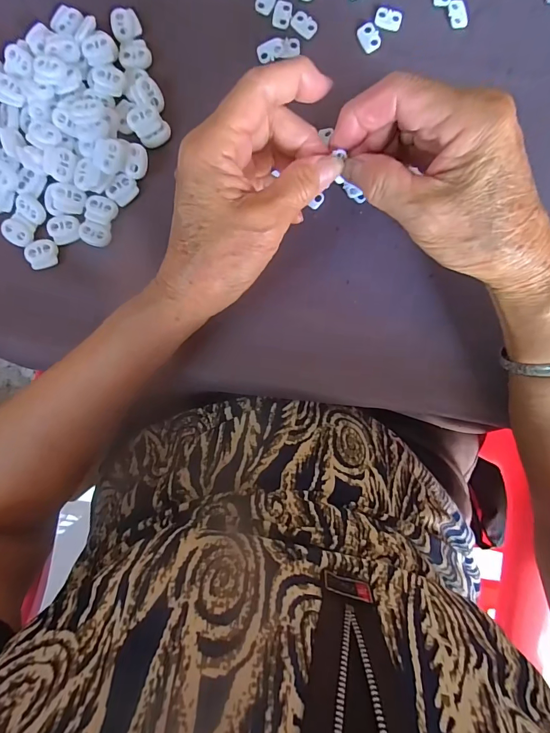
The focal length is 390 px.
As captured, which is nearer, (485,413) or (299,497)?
(299,497)

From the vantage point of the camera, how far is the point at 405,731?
148mm

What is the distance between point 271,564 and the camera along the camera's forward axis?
19.3cm

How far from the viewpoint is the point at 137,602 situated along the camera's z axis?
172 mm

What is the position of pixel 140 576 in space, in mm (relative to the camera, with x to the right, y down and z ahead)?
(-63, 99, 182)

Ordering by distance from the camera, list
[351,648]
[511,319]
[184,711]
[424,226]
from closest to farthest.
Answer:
[184,711], [351,648], [424,226], [511,319]

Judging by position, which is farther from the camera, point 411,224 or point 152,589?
point 411,224

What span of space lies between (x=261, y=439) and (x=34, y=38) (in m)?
0.32

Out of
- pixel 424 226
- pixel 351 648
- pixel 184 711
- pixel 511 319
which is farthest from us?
pixel 511 319

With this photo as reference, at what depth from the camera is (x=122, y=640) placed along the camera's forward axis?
16.1 centimetres

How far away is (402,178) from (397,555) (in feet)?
0.70

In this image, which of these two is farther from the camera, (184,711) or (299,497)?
(299,497)

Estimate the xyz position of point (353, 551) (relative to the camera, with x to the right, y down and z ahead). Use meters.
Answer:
(0.044, 0.104, 0.217)

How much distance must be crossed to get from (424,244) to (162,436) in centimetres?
23.6

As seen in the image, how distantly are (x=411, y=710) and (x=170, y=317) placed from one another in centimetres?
20.6

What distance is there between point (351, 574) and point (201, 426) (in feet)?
0.51

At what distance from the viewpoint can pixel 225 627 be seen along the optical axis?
16.3cm

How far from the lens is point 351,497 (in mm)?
260

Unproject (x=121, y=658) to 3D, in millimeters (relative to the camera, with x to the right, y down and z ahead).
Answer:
(-62, 117, 154)

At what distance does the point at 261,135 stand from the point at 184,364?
0.508 ft

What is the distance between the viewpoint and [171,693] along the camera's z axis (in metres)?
0.14

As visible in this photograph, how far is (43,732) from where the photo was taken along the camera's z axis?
0.14 metres

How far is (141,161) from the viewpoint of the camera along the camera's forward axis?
26.6cm
